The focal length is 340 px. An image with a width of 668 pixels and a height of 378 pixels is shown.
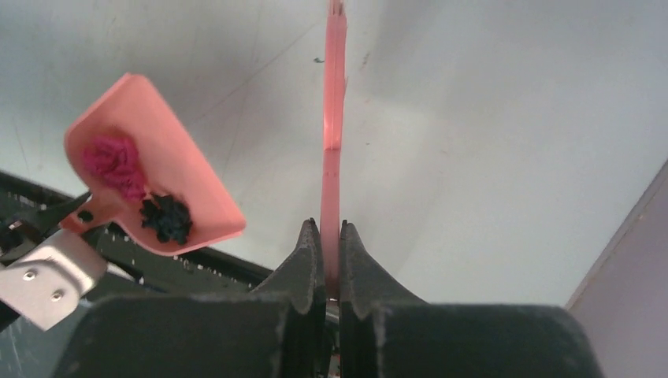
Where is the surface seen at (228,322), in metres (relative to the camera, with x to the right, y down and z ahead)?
(-0.010, 0.013, 0.032)

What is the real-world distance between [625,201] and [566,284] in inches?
4.36

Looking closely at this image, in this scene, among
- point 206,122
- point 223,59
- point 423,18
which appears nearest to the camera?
point 423,18

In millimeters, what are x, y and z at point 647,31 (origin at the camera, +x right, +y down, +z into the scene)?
(282, -143, 307)

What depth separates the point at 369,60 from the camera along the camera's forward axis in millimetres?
338

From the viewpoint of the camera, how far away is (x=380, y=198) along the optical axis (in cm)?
38.1

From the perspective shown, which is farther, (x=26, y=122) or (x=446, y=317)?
(x=26, y=122)

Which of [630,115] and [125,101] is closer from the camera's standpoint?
[125,101]

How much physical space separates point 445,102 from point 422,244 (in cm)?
16.0

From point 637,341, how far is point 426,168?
0.284 m

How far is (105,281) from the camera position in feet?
1.474

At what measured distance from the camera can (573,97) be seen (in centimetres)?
32.9

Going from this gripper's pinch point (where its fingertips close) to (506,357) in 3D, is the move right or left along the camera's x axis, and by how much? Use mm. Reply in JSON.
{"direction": "right", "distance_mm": 17}

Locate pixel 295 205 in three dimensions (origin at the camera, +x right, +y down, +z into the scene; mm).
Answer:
(-49, 18, 394)

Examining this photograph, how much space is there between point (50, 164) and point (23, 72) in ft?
0.350

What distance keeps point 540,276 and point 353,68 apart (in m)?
0.316

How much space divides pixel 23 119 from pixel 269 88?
30.0cm

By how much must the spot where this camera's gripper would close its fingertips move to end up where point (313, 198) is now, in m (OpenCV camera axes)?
(-0.026, -0.006, 0.240)

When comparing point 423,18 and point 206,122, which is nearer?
point 423,18

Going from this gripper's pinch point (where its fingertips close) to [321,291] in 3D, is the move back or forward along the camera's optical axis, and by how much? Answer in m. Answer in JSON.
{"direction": "back", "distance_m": 0.071}

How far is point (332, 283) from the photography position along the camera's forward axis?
0.089 metres

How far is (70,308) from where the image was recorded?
21.6 centimetres

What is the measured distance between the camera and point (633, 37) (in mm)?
309

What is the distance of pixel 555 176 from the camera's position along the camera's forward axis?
35.4 centimetres

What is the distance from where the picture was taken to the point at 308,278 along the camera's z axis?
0.281ft

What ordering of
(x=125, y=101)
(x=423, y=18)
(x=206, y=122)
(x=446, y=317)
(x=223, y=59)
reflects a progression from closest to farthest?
(x=446, y=317), (x=125, y=101), (x=423, y=18), (x=223, y=59), (x=206, y=122)

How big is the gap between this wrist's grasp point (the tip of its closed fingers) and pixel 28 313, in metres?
0.208
